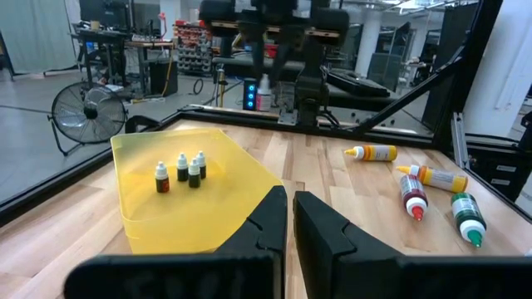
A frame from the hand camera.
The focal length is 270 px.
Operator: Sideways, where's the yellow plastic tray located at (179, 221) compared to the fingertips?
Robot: Left: 11.1 cm
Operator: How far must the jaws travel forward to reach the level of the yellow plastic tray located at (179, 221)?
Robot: 16.2 cm
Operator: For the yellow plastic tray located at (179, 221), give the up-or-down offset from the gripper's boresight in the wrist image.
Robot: Down: 12.2 cm
